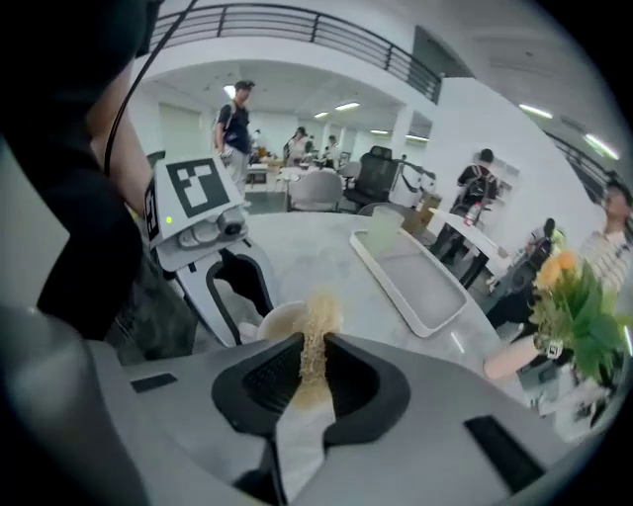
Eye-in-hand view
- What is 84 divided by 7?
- 84 divided by 7 is 12.
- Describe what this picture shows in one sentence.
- A gripper holds a pale, bristly object with a white handle over a light table with a tray and flowers, while several people stand in a bright office behind.
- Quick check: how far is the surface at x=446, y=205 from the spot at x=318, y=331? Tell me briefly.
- About 12.3 feet, straight-line.
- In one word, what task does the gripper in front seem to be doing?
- Brushing
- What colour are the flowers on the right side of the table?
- Orange
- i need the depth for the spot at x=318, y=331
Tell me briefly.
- Estimated at 0.3 feet.
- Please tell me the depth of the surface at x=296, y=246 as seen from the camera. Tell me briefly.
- The surface at x=296, y=246 sits about 1.2 feet away.
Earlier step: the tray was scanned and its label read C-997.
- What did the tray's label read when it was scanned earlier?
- The tray's label read C-997.
